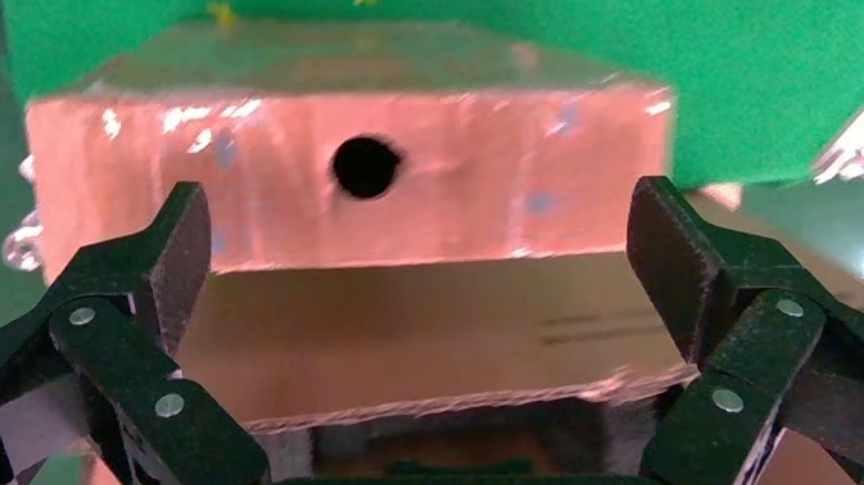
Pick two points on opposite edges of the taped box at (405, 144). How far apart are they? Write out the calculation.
True span ≈ 19.9 cm
Endpoints: (29, 147), (670, 142)
Span in the image = √((670 - 29)² + (147 - 142)²) = 641 px
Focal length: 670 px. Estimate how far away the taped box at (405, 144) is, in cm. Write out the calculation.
Depth = focal length × true span / span in the image = 670 × 19.9 / 641 = 20.8 cm
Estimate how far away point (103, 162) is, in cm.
19.9
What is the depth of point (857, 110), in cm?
43.1
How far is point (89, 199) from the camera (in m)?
0.20
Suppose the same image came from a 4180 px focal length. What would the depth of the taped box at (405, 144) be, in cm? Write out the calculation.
Depth = focal length × true span / span in the image = 4180 × 19.9 / 641 = 129.8 cm
